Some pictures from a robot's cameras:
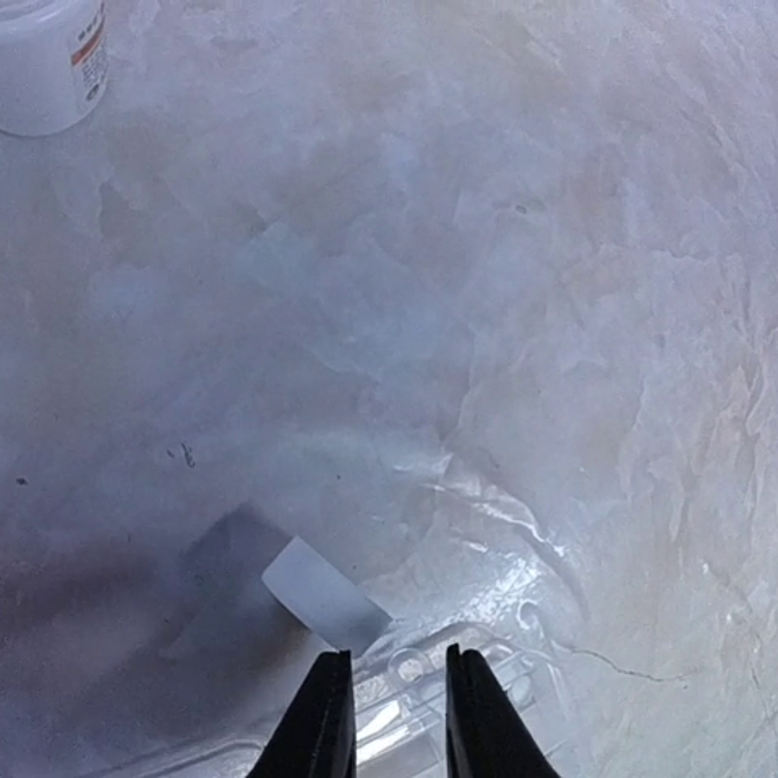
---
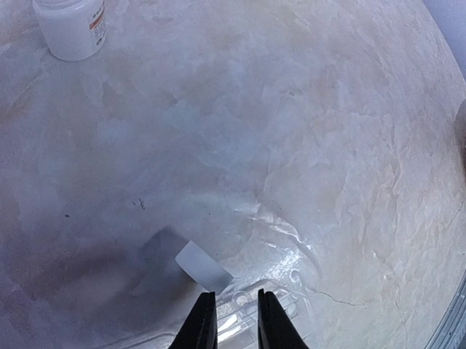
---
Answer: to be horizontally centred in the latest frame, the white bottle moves right.
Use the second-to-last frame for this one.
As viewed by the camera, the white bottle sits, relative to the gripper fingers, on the left.
